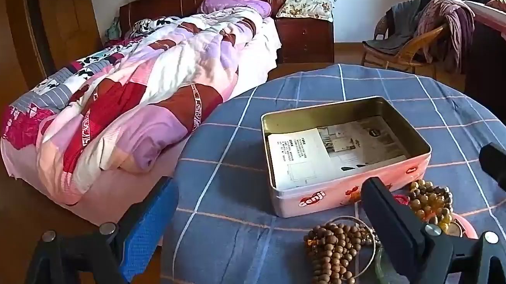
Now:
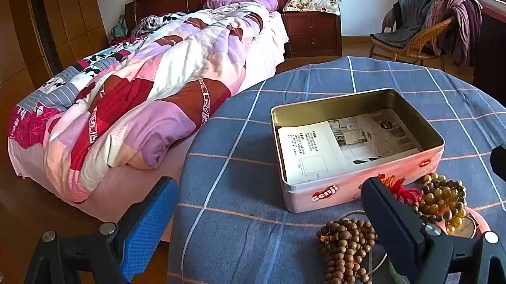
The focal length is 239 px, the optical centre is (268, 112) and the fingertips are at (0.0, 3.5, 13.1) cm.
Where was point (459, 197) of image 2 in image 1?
[445, 203]
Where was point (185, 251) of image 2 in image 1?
[176, 254]
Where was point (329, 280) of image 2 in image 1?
[315, 283]
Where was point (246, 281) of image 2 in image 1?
[235, 283]
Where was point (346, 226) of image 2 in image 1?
[333, 231]
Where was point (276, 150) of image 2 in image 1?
[266, 156]
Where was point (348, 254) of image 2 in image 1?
[334, 257]
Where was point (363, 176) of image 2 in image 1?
[351, 182]
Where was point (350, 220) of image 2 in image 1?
[336, 225]
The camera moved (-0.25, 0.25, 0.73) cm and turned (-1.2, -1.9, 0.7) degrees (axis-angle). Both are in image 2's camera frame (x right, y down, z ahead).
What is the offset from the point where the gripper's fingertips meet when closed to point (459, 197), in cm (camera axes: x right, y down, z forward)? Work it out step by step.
Match in image 1: (445, 203)
Lens distortion: too large to triangulate
Depth ≈ 17.3 cm
Right of the camera ≈ 19.4 cm
Down from the camera ≈ 8.7 cm
From the fingertips = (right, down, depth) - fingertips = (19.4, 8.7, 17.3) - (0.0, 3.5, 13.1) = (19.4, 5.2, 4.2) cm
If I closed now, would that point be between the fingertips? no
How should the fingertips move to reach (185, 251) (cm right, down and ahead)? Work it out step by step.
Match in image 1: (176, 254)
Lens distortion: too large to triangulate
Depth ≈ 19.8 cm
Right of the camera ≈ -8.3 cm
Down from the camera ≈ 13.9 cm
From the fingertips = (right, down, depth) - fingertips = (-8.3, 13.9, 19.8) - (0.0, 3.5, 13.1) = (-8.3, 10.4, 6.7) cm
If I closed now, would that point be between the fingertips? no
